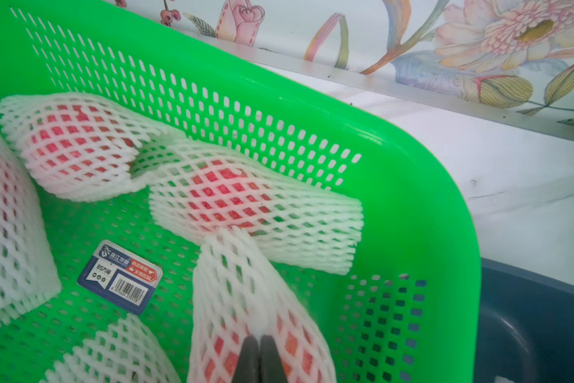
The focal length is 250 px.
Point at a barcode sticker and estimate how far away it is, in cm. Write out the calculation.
Pixel: (120, 275)
Endpoints: (89, 259), (152, 293)
Apparent size = √((152 - 89)² + (293 - 259)²) = 72 px
Physical size ≈ 5.4 cm
Distance from the camera = focal length · physical size / apparent size = 250 · 5.4 / 72 = 18.8 cm
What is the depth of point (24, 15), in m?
0.163
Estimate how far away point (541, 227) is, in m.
0.240
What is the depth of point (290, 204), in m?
0.164
